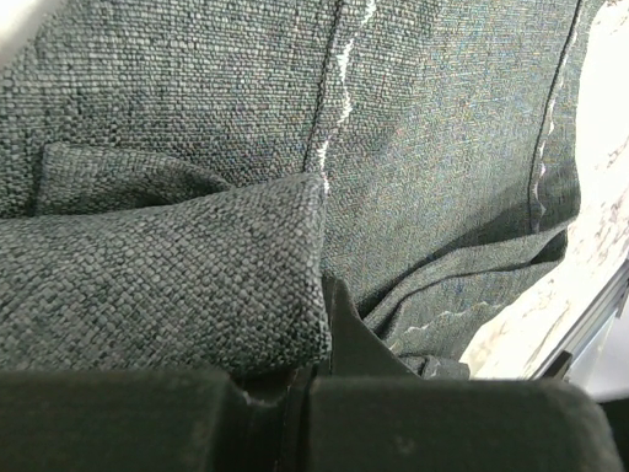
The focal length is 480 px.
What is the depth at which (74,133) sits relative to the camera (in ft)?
0.295

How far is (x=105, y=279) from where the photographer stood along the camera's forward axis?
0.080 metres

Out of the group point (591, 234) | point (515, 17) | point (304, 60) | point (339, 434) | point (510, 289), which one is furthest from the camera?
point (591, 234)

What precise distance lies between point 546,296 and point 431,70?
0.930 feet

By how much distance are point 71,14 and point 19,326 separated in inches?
2.04

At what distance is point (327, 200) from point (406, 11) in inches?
2.34

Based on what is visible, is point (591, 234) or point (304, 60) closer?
point (304, 60)

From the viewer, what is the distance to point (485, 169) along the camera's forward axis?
208mm

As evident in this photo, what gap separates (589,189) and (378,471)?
0.380 metres

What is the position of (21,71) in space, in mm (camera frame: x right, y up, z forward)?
(-48, 27, 81)

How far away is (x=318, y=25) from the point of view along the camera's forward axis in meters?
0.118

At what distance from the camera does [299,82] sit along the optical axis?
12.1 centimetres

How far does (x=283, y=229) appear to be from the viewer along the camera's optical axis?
89 millimetres

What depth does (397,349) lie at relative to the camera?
0.201 meters

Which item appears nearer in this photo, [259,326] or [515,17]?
[259,326]

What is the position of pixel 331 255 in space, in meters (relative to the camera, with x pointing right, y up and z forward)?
(0.005, -0.006, 0.154)

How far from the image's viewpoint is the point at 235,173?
11.7cm

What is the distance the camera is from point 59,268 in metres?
0.080

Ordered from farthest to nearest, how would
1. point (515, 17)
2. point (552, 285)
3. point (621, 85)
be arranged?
point (552, 285) → point (621, 85) → point (515, 17)

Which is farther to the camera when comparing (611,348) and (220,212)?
(611,348)

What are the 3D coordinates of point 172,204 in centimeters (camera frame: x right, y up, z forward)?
(-2.8, 0.6, 9.7)

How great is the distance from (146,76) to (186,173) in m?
0.021

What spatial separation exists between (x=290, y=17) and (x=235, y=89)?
0.022 metres
